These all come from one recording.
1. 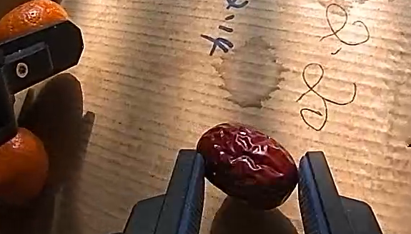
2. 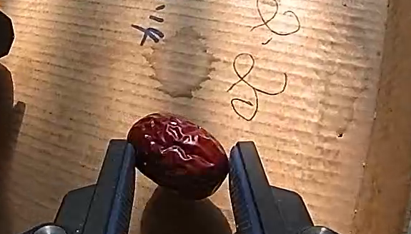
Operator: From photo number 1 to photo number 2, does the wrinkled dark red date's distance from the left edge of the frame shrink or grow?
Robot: shrink
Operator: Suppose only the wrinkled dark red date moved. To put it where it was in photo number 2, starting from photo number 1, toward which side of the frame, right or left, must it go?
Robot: left
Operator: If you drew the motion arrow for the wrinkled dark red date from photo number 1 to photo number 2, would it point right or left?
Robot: left
